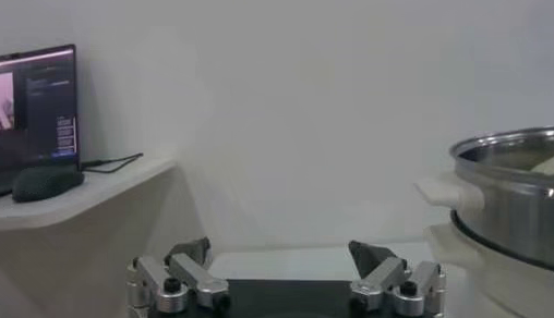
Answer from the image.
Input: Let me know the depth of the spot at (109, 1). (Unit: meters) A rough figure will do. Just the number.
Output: 0.73
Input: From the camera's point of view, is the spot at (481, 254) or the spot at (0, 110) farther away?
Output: spot at (0, 110)
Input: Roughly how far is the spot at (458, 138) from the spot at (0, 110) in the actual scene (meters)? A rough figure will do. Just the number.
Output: 0.93
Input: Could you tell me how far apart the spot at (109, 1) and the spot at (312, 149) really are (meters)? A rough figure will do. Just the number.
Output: 0.52
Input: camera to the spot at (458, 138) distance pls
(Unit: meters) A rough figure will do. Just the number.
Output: 0.65
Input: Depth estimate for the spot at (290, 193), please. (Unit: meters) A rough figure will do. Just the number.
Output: 0.71
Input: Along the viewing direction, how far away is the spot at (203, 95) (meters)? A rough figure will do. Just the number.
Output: 0.72
